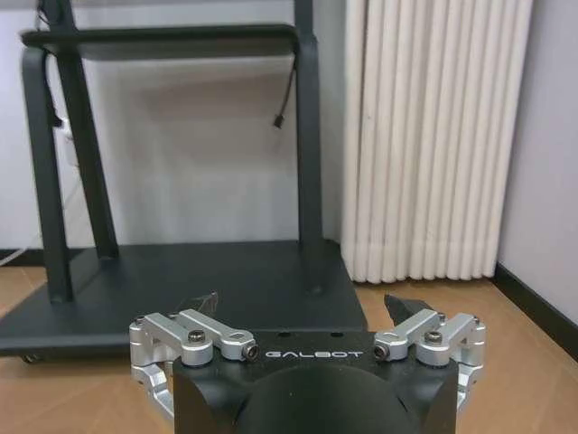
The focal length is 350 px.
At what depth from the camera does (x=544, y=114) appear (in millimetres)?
729

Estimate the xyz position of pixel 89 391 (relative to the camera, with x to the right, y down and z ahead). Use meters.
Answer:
(-0.338, 0.300, 0.612)

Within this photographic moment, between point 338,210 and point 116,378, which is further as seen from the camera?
point 338,210

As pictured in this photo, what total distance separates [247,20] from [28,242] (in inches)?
35.74

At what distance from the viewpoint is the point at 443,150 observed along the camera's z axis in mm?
798

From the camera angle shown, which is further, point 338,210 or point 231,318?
point 338,210

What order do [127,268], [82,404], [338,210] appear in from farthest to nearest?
[338,210] → [127,268] → [82,404]

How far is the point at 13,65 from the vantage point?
901 millimetres

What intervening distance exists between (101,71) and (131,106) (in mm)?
107

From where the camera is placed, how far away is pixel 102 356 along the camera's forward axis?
0.694 meters

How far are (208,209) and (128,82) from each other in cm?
38.8

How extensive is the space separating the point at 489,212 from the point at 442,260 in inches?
6.28

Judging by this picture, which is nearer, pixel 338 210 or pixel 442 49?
pixel 442 49

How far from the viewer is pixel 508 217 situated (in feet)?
2.829

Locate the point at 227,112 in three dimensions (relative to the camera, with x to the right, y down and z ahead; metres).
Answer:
(-0.149, -0.282, 0.929)

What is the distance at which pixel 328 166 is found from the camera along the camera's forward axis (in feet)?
3.094

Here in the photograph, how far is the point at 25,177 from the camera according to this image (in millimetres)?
996

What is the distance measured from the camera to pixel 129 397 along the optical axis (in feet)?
1.964

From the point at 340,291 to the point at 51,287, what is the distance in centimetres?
59.0

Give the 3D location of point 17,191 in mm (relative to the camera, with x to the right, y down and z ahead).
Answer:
(-768, -83, 1012)

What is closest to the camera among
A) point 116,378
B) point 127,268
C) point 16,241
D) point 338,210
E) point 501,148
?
point 116,378

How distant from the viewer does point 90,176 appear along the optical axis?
85.0 cm

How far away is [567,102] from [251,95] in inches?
26.73
